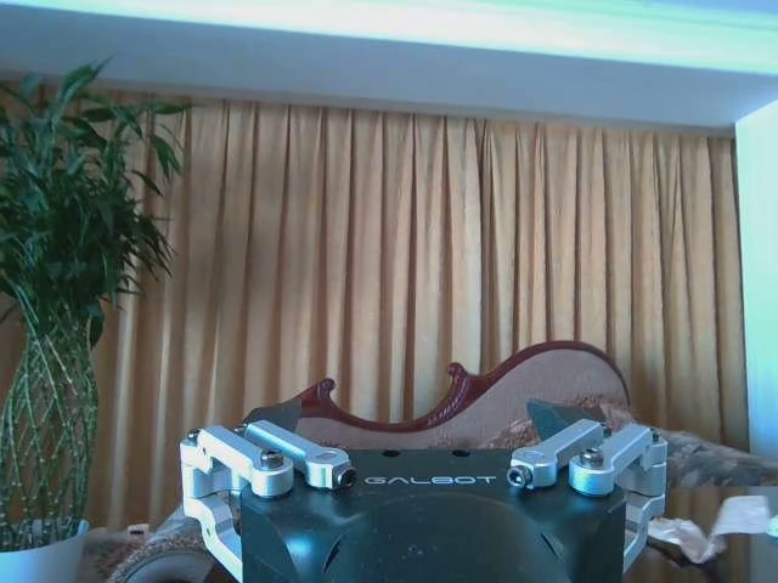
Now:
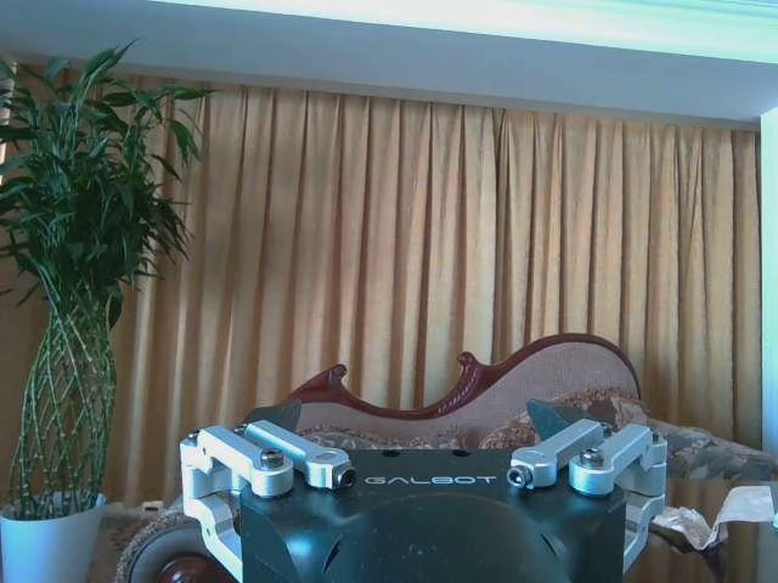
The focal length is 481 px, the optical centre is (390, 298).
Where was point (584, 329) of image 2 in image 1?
[571, 336]
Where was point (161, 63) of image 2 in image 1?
[140, 79]
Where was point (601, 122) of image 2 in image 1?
[581, 130]
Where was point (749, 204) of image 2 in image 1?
[727, 209]
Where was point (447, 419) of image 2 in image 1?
[438, 431]
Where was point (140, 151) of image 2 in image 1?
[120, 167]
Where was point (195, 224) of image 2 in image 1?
[177, 239]
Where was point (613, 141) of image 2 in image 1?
[593, 149]
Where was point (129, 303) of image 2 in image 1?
[110, 321]
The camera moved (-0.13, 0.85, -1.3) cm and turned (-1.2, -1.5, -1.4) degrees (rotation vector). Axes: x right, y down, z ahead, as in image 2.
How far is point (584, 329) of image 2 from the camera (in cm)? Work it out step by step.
Match in image 1: (571, 336)
Lens distortion: small
Without the rotation = (571, 336) rotated by (1.2, 1.5, 1.4) degrees = (584, 331)
Disparity in y = 331 − 329 = 2 px, too small to triangulate
Depth by eye ≈ 273.6 cm
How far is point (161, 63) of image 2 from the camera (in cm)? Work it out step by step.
Match in image 1: (140, 79)
Lens distortion: small
Without the rotation = (140, 79) rotated by (1.2, 1.5, 1.4) degrees = (159, 64)
Disparity in x = 159 − 161 = -2 px, too small to triangulate
Depth by eye ≈ 232.8 cm
